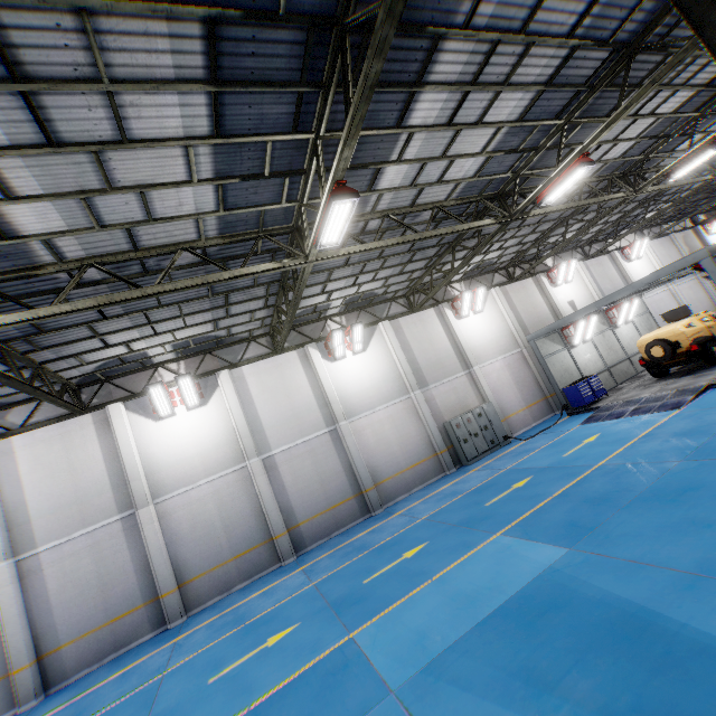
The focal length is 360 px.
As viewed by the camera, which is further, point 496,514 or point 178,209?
point 496,514

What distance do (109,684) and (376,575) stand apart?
25.7 feet

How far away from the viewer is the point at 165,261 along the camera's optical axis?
8844 mm

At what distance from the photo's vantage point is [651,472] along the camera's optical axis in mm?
8320

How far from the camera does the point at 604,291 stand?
2467 cm

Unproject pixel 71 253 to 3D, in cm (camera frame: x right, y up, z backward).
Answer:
(-594, 217, -741)

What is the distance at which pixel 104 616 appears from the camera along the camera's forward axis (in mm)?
11672

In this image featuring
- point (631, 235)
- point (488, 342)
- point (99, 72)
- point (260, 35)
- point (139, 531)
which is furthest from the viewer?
point (631, 235)

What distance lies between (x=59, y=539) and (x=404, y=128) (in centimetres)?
1611

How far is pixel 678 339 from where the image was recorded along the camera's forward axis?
49.6ft

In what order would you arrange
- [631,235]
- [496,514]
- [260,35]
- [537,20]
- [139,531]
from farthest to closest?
[631,235] > [139,531] > [496,514] > [537,20] > [260,35]

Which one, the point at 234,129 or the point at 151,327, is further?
the point at 151,327

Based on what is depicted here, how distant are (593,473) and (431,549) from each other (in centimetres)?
485

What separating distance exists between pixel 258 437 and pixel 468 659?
11.3m

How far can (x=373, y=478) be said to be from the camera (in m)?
15.8

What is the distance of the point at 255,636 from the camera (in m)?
8.71

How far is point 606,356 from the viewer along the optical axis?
19906 mm

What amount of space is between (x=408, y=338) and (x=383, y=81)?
42.2 feet

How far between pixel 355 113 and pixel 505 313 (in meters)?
17.7

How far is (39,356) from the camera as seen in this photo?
34.7 feet

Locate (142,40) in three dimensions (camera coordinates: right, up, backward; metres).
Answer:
(-2.78, 4.09, -4.61)

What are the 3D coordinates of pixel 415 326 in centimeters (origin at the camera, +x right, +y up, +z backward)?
(305, 169, -1897)
